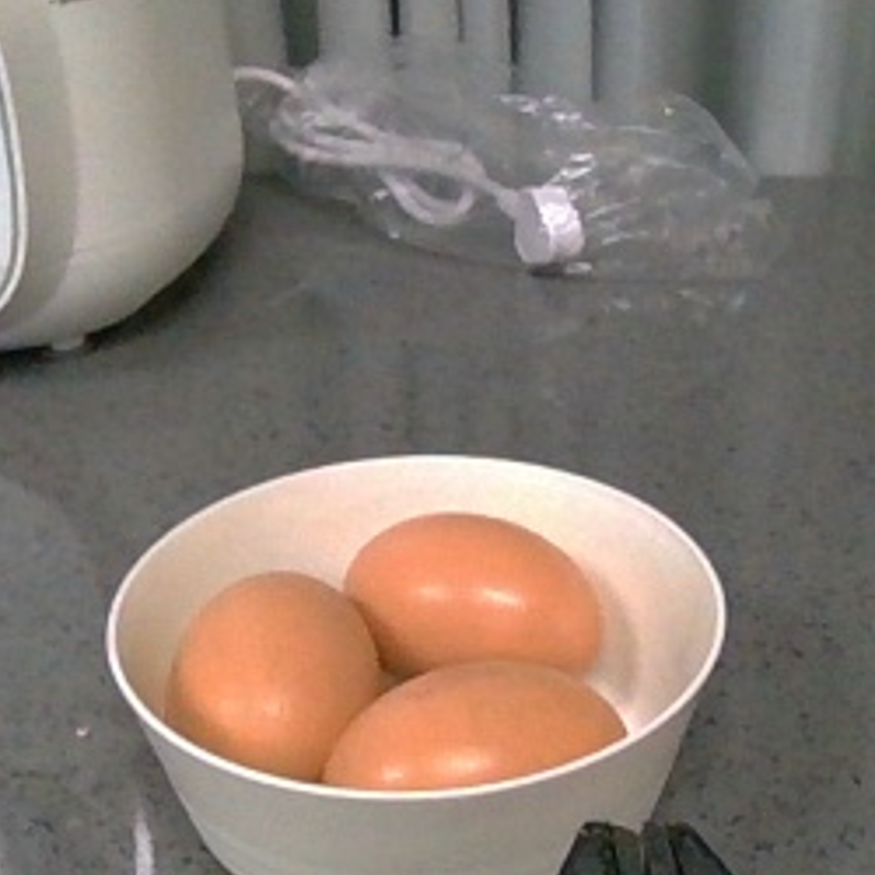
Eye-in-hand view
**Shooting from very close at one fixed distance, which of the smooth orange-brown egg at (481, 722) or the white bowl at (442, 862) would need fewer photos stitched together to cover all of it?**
the smooth orange-brown egg

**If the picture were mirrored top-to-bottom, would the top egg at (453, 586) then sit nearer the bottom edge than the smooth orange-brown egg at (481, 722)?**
yes

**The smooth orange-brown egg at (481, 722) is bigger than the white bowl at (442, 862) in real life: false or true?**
false

